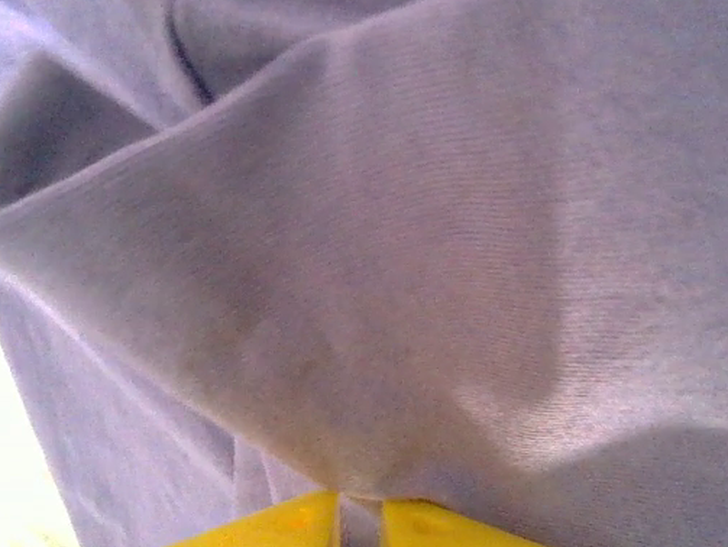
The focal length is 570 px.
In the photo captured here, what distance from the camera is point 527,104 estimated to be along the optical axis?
0.070 m

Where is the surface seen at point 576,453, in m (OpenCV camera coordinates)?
(0.030, 0.026, 0.080)

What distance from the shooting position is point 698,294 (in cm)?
6.8

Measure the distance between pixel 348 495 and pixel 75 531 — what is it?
132 mm

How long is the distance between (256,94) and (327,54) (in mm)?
13

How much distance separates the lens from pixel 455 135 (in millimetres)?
75

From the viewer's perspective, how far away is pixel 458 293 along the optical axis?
0.082 metres

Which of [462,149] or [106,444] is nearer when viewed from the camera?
[462,149]

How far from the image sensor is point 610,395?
75 mm

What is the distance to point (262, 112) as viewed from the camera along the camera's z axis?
86mm

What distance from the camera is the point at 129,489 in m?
0.152

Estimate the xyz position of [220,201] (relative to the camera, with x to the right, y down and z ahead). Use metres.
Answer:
(-0.023, -0.011, 0.092)

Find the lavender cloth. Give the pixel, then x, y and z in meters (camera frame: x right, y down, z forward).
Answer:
(473, 239), at (0.015, -0.005, 0.078)

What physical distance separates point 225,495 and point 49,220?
7.3 centimetres

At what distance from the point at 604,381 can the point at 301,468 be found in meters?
0.051

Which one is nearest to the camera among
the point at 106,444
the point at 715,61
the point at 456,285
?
the point at 715,61

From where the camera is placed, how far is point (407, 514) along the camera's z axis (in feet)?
0.262

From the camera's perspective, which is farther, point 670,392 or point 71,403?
point 71,403
